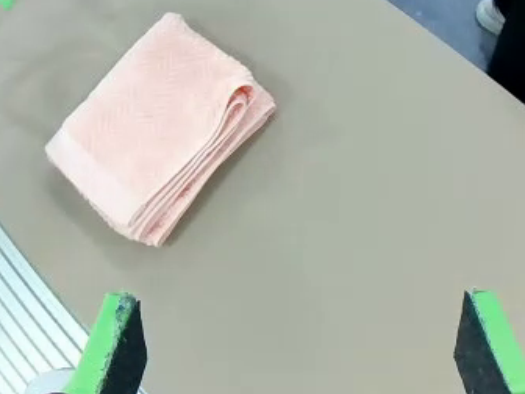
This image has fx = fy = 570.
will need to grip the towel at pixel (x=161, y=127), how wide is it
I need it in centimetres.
25.2 cm
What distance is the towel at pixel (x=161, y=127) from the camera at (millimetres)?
689 mm
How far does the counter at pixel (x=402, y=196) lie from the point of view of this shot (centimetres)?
68.7 cm
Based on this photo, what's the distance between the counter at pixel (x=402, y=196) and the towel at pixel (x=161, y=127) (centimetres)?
30.9 cm
